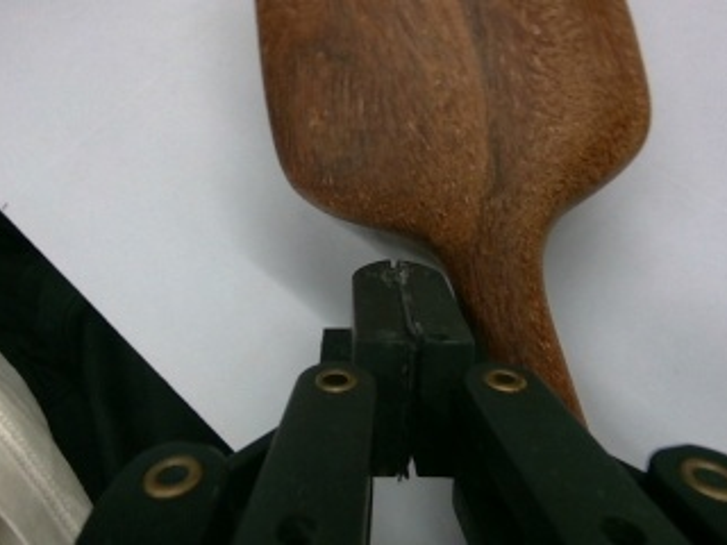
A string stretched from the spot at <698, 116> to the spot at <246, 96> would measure 0.128 m.
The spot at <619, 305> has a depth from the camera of 0.117 m.
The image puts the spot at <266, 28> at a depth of 0.111 m.
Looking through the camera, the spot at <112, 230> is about 0.136 m away.
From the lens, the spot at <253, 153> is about 0.142 m away.
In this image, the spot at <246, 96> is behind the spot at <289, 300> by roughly 0.026 m.
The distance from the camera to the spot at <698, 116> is 0.136 m.
